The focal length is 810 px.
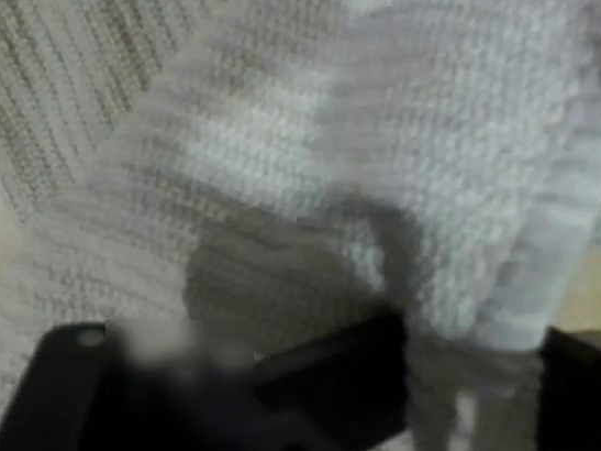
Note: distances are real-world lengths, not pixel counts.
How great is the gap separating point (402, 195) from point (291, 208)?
0.023 m

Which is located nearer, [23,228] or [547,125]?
[547,125]

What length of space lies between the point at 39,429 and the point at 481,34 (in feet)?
0.334

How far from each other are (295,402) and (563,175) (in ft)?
0.225

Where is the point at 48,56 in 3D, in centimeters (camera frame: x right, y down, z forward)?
(-7.2, -4.8, 22.7)

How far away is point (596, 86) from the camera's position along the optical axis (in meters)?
0.149

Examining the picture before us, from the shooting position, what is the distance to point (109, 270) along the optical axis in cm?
16.7

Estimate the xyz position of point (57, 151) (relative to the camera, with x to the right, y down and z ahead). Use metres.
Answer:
(-0.072, -0.022, 0.237)

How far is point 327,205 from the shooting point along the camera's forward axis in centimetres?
15.3

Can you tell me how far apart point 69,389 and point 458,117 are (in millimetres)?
81

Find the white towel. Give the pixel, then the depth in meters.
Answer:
[437, 103], 0.145 meters

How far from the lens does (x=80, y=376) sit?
114 mm

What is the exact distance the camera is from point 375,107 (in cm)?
15.0

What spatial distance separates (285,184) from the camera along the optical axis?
0.155 metres

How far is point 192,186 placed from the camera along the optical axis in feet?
0.520

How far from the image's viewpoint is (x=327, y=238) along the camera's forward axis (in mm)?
154

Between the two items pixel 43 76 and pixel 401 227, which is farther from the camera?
pixel 43 76

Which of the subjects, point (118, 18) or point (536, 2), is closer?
point (536, 2)
